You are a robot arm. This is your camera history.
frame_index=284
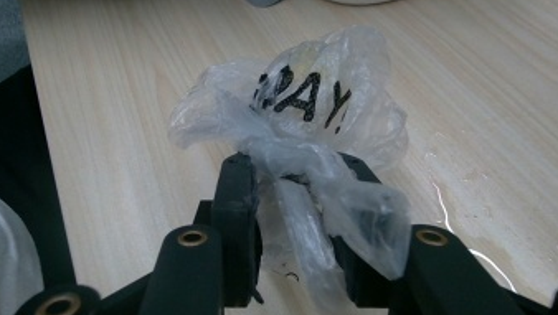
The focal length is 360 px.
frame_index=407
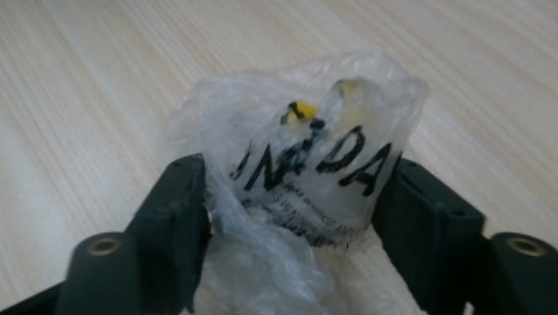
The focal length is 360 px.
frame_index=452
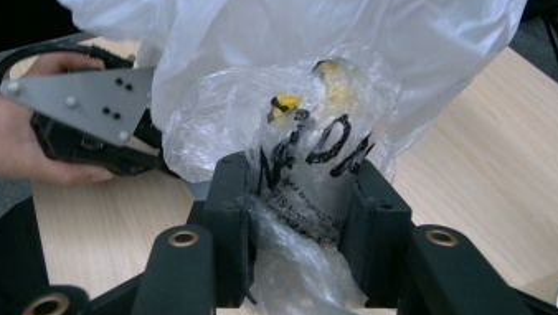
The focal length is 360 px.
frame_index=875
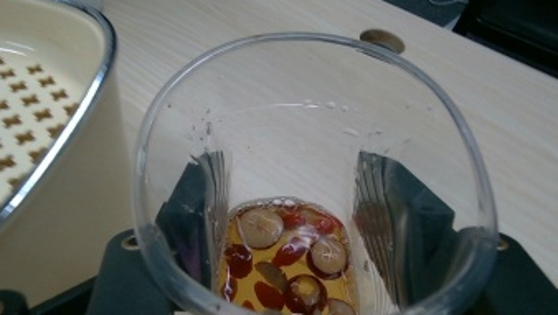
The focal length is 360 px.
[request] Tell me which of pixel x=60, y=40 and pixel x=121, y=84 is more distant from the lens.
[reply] Pixel x=121, y=84 sits farther back.
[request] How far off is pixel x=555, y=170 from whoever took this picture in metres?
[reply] 0.31m.
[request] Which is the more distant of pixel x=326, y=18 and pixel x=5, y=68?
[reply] Pixel x=326, y=18, I'd say.
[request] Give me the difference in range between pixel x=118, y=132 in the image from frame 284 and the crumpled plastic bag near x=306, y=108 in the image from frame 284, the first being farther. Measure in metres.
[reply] 0.07m, approximately.
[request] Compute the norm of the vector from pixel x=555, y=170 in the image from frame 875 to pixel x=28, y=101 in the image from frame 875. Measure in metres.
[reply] About 0.37m.
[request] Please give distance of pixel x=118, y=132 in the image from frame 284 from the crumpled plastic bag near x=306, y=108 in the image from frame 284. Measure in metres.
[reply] Somewhere around 0.12m.
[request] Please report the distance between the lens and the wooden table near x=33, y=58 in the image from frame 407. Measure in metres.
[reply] Maybe 0.14m.
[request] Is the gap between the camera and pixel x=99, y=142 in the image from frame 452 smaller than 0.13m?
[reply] no
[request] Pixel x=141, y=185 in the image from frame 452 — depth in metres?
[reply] Its depth is about 0.34m.
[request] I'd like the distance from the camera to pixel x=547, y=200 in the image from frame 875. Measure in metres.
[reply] I'd estimate 0.29m.
